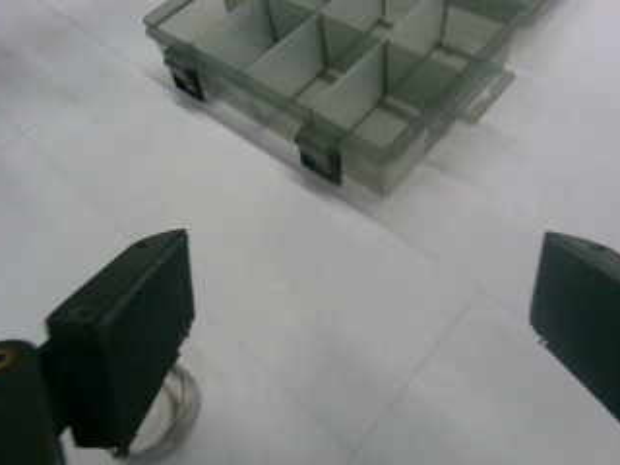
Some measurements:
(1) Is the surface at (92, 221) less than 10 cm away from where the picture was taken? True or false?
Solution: False.
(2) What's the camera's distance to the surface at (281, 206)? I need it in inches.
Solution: 9.3 in.
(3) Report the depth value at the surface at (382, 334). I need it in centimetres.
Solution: 19.2 cm.
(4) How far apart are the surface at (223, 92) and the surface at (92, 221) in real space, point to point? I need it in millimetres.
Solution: 112 mm.
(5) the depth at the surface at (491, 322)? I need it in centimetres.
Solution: 18.6 cm.
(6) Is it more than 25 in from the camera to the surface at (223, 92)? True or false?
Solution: False.
